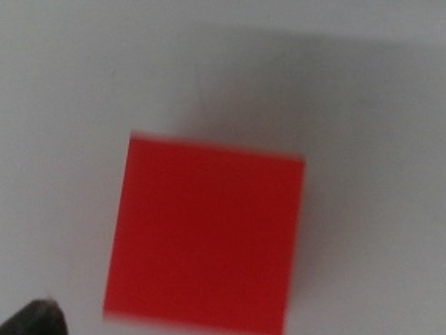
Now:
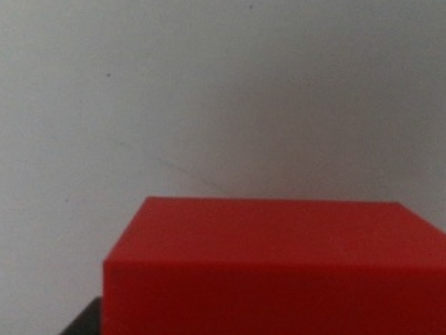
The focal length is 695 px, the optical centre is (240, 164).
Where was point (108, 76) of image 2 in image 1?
out of view
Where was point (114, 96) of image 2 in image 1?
out of view
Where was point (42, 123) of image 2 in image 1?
out of view
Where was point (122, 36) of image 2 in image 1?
out of view
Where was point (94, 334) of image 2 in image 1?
on the gripper
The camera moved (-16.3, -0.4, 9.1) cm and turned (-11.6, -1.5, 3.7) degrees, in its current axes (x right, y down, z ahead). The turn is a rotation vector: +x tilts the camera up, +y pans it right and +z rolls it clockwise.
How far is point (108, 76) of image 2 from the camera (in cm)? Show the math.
In image 1: out of view, so can't triangulate
Depth by eye ≈ 15.8 cm
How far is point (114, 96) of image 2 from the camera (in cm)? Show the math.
In image 1: out of view, so can't triangulate
Depth by eye ≈ 15.9 cm
